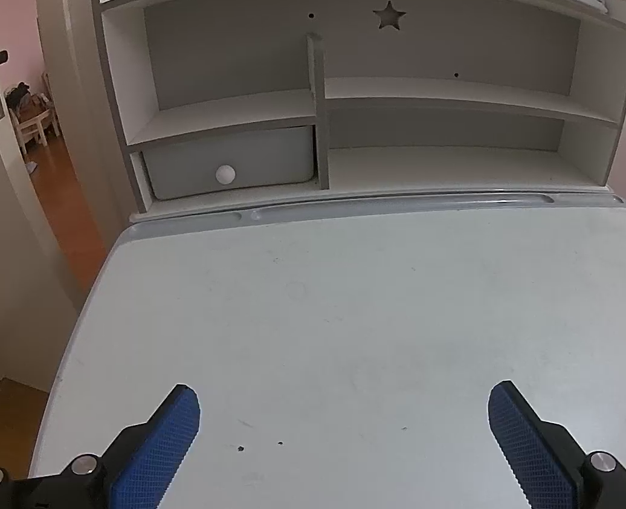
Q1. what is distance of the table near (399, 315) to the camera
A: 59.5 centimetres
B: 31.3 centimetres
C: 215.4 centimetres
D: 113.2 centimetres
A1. B

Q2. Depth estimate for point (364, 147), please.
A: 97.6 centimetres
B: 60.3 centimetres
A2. B

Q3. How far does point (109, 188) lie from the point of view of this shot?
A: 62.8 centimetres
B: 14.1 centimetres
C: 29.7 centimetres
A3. A

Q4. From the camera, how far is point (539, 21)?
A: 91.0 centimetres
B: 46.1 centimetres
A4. B

